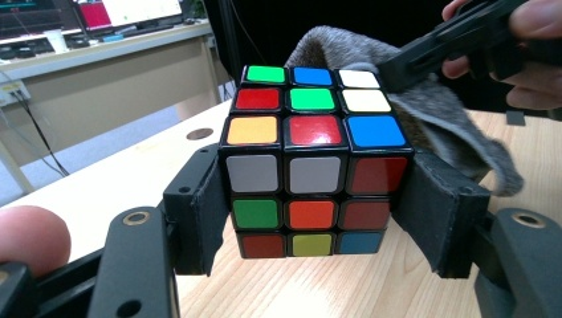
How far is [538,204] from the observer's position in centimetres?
27.1

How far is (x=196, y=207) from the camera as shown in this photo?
71 mm

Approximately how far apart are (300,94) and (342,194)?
0.038 m

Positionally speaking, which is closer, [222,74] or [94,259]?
[94,259]

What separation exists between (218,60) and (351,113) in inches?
77.59

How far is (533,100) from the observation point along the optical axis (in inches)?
8.17

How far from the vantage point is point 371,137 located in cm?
8.7

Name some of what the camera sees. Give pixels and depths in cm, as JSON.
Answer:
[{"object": "long desk", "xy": [100, 60], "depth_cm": 138.0}]

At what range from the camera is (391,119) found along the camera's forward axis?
9.3 centimetres

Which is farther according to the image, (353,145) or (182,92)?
(182,92)

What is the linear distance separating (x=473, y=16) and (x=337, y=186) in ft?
0.543

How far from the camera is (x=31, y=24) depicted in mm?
1466

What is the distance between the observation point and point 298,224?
3.93 inches

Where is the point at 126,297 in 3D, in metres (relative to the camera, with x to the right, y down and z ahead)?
(-0.026, 0.023, 0.048)

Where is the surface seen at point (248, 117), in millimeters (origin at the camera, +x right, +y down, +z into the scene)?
(-10, -14, 94)

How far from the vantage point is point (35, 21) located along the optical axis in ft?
4.832

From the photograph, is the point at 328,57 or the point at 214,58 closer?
the point at 328,57

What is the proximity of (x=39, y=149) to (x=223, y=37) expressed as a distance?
102.3cm
